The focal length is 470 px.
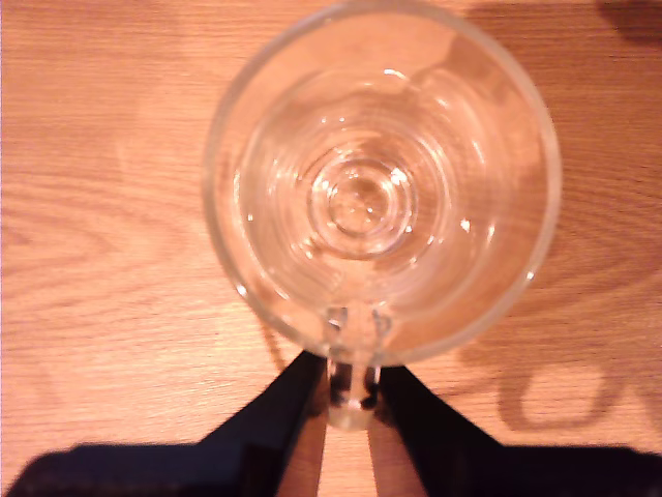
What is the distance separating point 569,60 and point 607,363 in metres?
0.125

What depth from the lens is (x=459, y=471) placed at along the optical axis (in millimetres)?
56

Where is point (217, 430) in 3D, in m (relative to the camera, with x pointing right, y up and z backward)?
(-0.021, -0.032, -0.084)

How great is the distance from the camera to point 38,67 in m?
0.205

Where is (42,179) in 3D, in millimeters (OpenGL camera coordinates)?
(-128, 30, -205)

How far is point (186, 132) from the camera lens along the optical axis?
0.661ft

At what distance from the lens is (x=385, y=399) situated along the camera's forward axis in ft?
0.314

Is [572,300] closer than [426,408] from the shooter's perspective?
No

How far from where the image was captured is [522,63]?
0.633 feet

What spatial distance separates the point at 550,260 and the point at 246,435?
0.509 ft

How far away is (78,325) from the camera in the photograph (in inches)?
8.07

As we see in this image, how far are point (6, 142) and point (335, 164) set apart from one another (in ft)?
0.472

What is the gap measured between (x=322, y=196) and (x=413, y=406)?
12.4 centimetres

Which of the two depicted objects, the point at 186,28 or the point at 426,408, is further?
the point at 186,28

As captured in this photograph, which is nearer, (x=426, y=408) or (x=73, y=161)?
(x=426, y=408)

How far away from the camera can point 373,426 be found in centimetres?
10.7

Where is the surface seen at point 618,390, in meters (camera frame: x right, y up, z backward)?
(0.114, -0.058, -0.193)

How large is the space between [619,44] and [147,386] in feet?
0.796

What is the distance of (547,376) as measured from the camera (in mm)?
194

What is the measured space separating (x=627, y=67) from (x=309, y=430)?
190 mm

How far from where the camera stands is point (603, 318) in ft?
0.633
